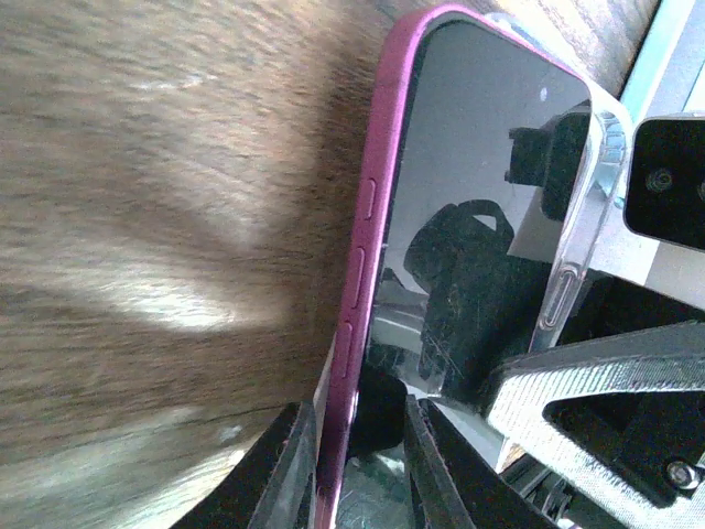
* **gripper aim correction toward the phone seen at x=478, y=127 (centimetres):** right: 2.5 / up: 6.0
